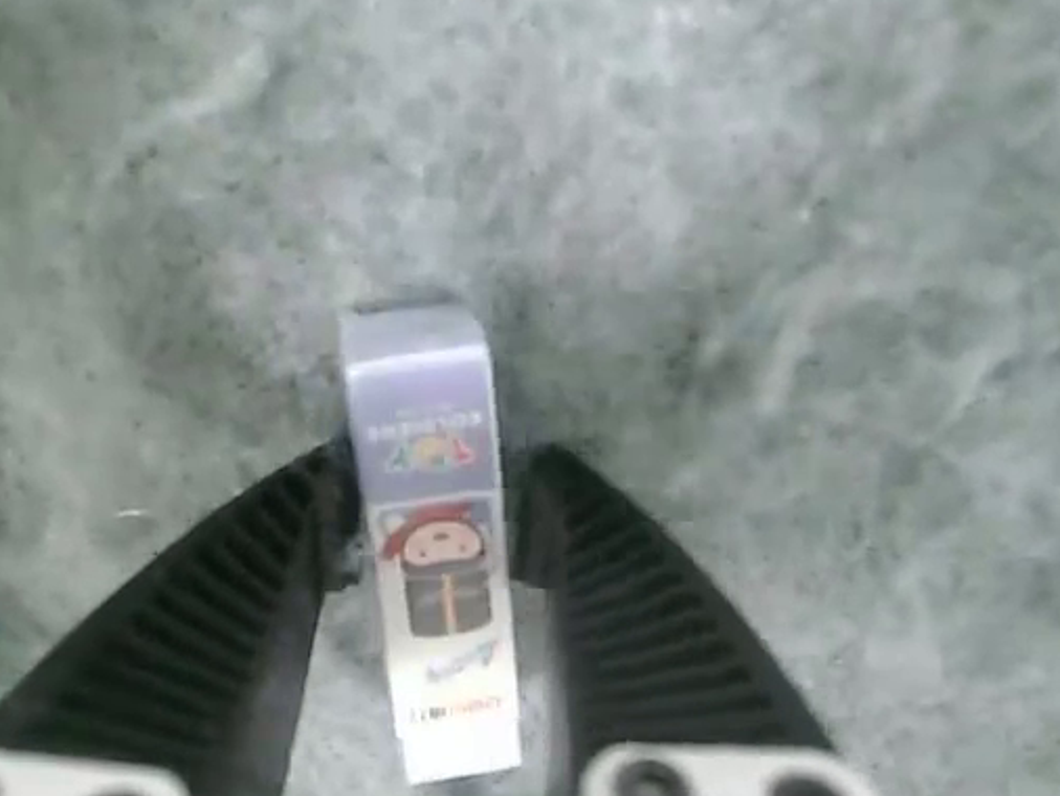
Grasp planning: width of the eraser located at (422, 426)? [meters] 0.017 m.
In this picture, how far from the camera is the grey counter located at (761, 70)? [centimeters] 10.7 cm.
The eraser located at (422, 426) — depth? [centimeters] 11.2 cm.
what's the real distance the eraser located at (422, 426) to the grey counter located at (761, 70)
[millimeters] 56 mm.
